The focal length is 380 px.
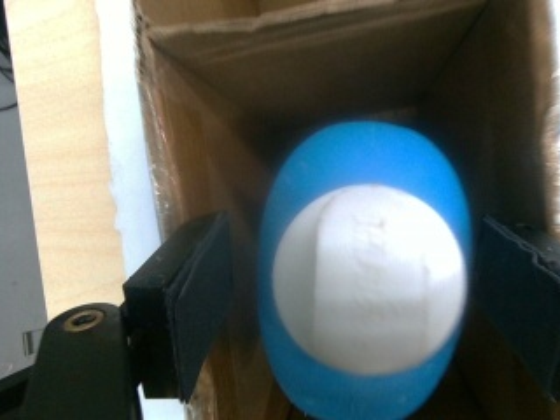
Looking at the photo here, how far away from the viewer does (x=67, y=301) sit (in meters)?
0.32

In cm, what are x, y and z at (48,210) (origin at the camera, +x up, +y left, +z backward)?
(-0.1, 18.5, -32.3)

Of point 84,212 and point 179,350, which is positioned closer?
point 179,350

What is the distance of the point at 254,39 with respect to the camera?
0.338 feet

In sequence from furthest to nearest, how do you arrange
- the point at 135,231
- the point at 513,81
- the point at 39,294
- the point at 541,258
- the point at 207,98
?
the point at 39,294 → the point at 135,231 → the point at 207,98 → the point at 513,81 → the point at 541,258

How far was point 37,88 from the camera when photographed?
323 millimetres

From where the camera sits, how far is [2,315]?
3.810ft

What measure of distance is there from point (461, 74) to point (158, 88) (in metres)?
0.10

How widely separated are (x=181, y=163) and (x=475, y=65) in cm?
9.7

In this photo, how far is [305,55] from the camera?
0.357ft

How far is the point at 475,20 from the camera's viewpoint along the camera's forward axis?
0.357 feet

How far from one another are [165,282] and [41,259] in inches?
12.36

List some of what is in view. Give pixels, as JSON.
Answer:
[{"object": "box", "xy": [233, 97]}]

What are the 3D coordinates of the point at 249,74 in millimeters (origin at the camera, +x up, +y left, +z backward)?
(45, 10, -128)

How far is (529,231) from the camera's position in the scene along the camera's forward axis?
0.07 metres

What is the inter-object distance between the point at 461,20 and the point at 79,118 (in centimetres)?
29.4

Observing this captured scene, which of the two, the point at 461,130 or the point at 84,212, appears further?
the point at 84,212

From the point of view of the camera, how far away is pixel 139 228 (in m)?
0.29
